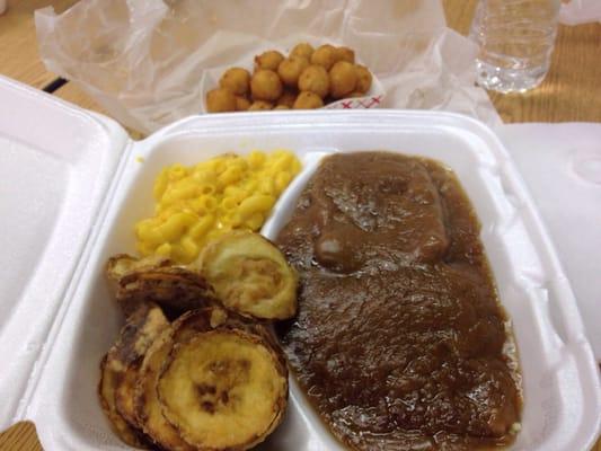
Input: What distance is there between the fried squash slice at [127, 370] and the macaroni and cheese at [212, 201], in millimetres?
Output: 114 millimetres
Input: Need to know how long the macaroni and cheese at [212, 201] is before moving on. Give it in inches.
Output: 3.5 inches
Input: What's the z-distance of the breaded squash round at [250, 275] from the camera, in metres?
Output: 0.357 metres
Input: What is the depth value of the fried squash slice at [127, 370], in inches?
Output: 12.7 inches
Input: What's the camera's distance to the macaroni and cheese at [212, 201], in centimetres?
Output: 41.0 centimetres
